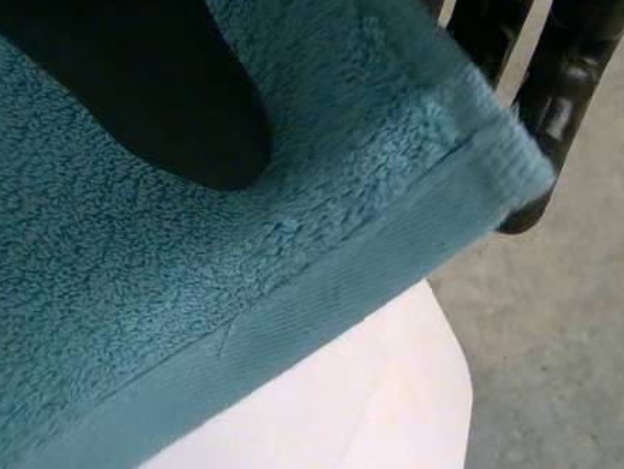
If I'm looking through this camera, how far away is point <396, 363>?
16.6 inches

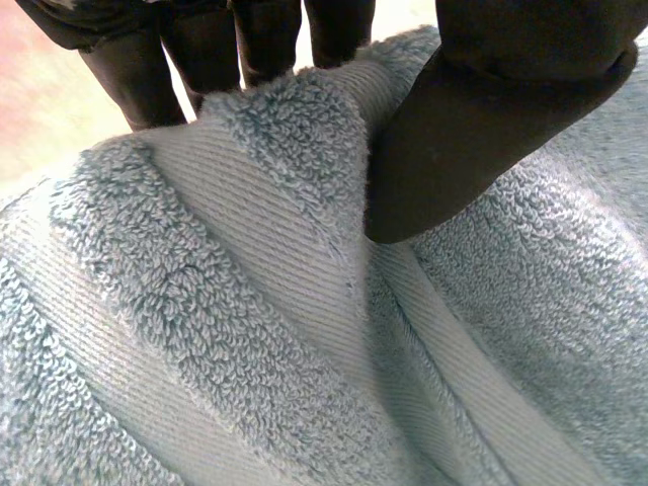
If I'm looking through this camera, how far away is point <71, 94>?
31.2 inches

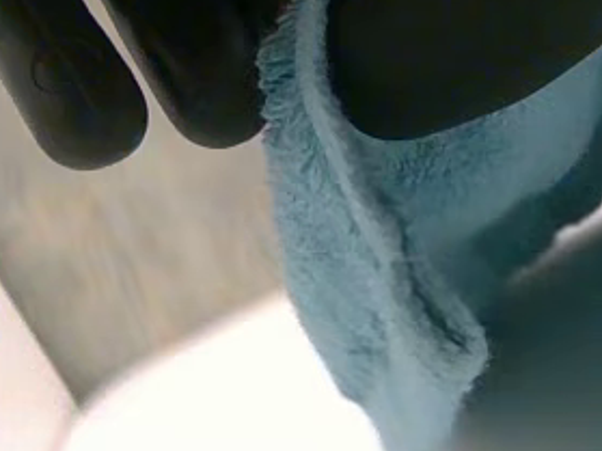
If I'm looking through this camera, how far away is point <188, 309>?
25.9 inches

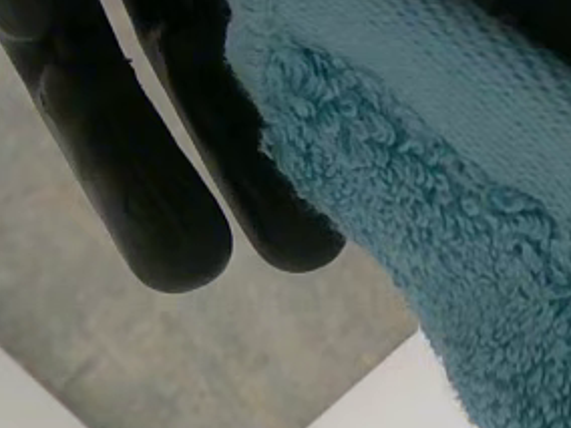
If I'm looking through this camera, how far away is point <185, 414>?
21.7 inches

